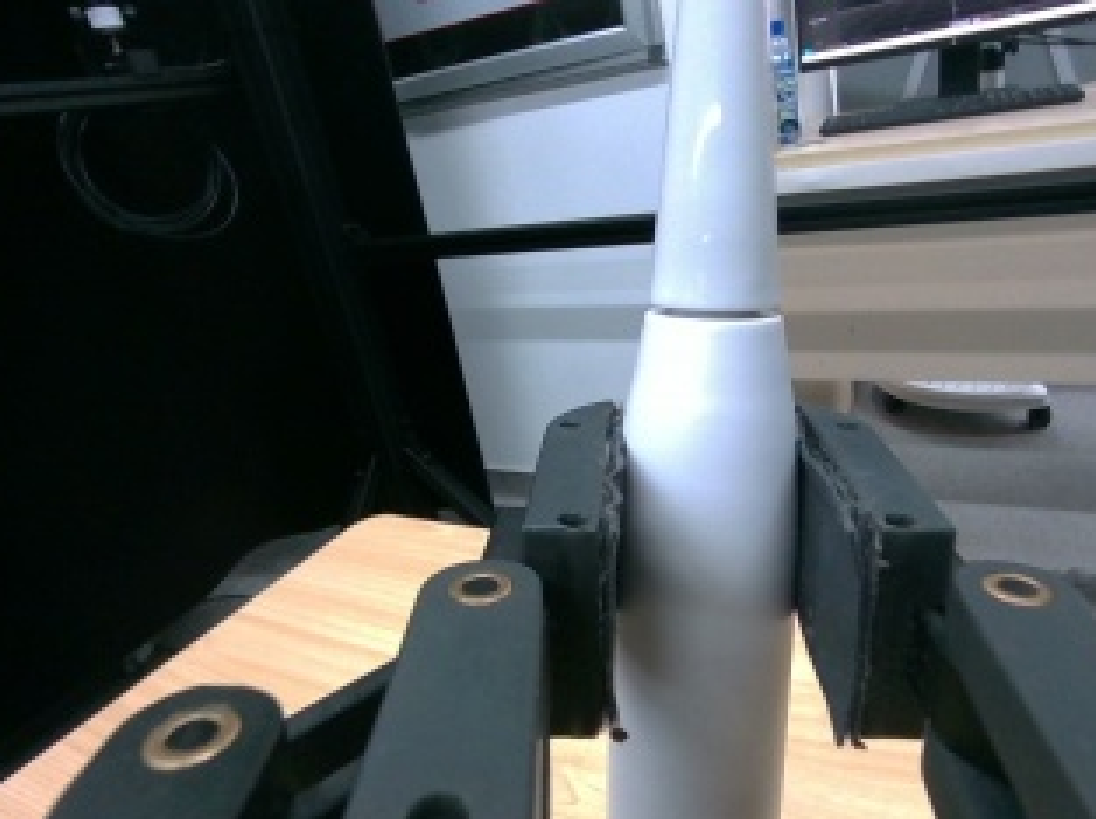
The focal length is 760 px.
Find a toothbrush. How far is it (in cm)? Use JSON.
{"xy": [709, 509], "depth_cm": 9.2}
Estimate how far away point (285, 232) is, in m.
1.403
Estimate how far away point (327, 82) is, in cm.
129.5
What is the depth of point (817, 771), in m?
0.337
